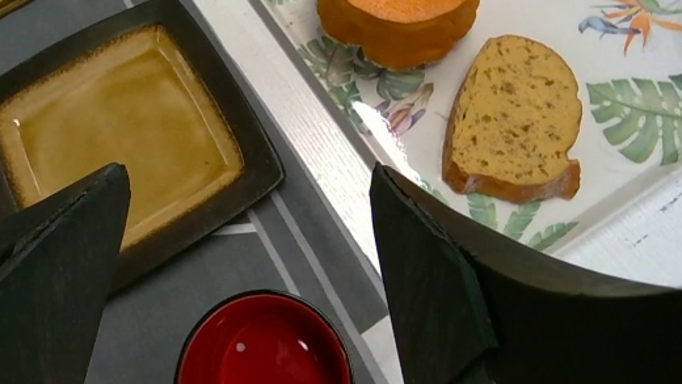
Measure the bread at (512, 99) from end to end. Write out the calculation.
True span ≈ 11.9 cm
Edge pixels: (509, 201), (515, 36)
Span in pixels = √((515 - 509)² + (201 - 36)²) = 165 px
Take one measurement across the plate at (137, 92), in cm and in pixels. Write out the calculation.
True span ≈ 19.4 cm
Edge pixels: (0, 218), (232, 78)
Span in pixels = √((232 - 0)² + (218 - 78)²) = 271 px
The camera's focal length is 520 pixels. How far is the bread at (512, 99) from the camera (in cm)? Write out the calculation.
Distance = focal length · true span / span in pixels = 520 · 11.9 / 165 = 37.5 cm
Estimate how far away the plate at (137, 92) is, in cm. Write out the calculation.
Distance = focal length · true span / span in pixels = 520 · 19.4 / 271 = 37.2 cm
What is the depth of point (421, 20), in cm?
32.0
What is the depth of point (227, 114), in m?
0.378
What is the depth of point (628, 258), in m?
0.329
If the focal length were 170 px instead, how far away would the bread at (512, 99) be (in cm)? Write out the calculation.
Distance = focal length · true span / span in pixels = 170 · 11.9 / 165 = 12.3 cm
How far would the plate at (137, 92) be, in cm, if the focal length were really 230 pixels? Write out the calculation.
Distance = focal length · true span / span in pixels = 230 · 19.4 / 271 = 16.5 cm
